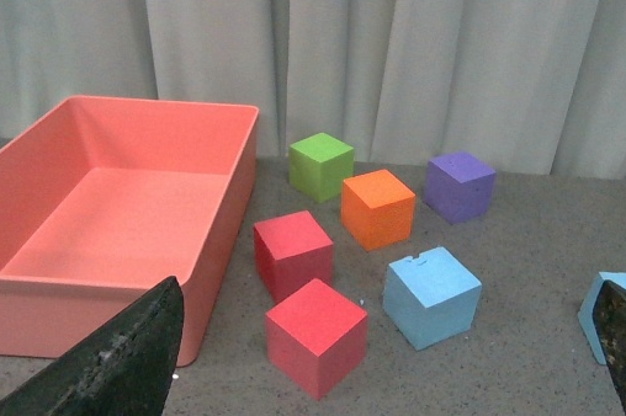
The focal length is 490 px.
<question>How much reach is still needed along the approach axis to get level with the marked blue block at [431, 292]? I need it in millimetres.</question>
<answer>250 millimetres</answer>
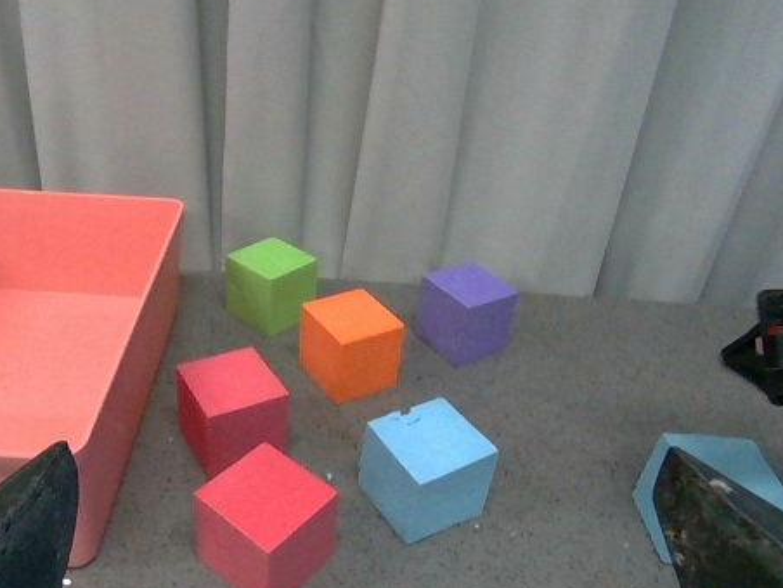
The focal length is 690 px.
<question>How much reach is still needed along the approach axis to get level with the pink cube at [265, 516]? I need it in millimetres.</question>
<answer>202 millimetres</answer>
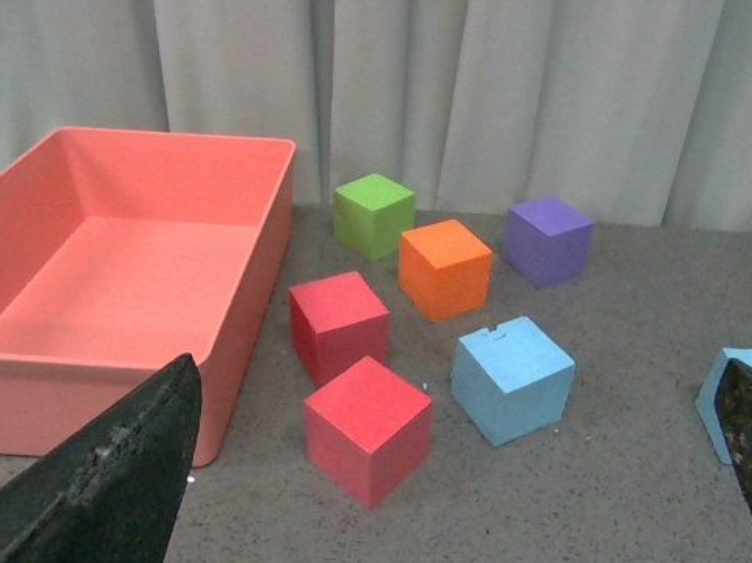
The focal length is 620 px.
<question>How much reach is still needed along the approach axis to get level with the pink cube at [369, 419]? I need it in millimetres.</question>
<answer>204 millimetres</answer>
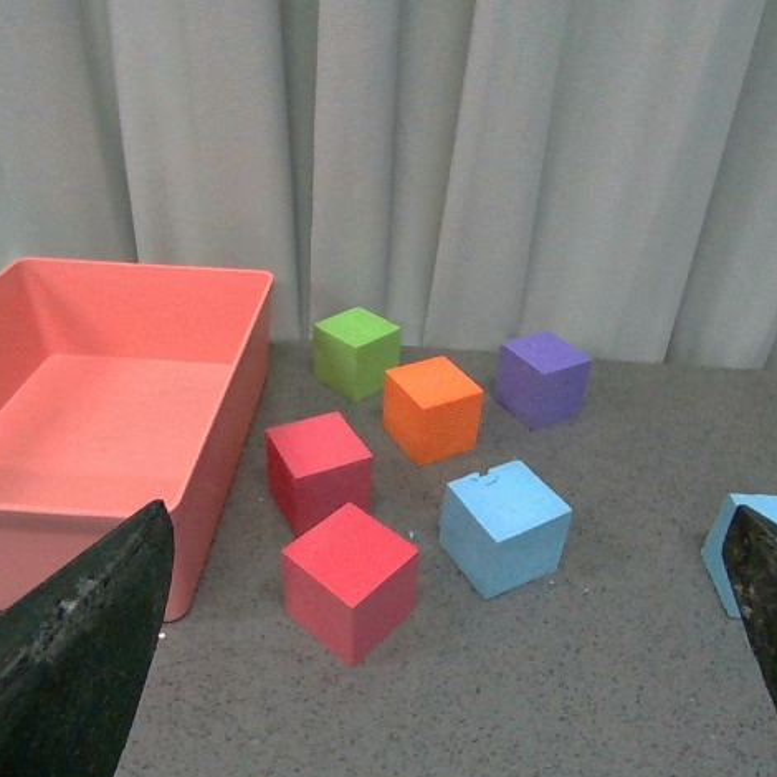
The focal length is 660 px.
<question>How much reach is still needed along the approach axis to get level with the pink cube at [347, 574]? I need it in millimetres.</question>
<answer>201 millimetres</answer>
